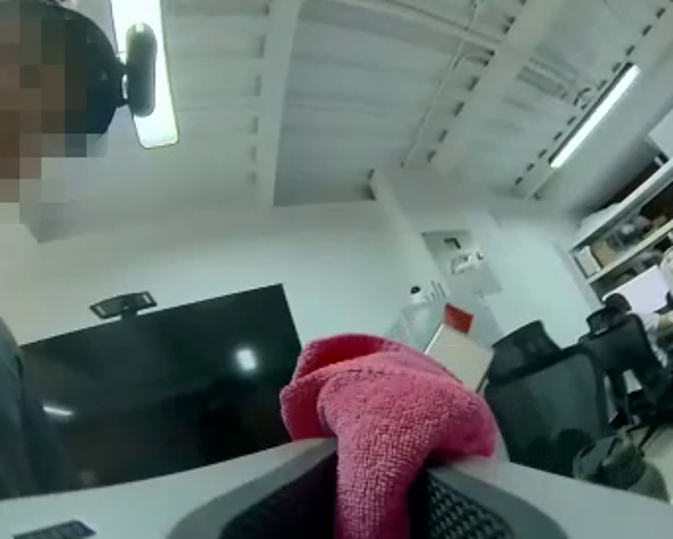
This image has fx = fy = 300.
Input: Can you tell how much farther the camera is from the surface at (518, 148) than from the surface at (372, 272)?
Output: 0.49 m
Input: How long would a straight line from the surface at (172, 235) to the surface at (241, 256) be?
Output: 0.54 m
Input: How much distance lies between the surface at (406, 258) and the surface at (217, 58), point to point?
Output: 1.77 m
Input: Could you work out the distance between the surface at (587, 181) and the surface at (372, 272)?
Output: 2.80 m
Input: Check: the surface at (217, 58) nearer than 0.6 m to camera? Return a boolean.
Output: False
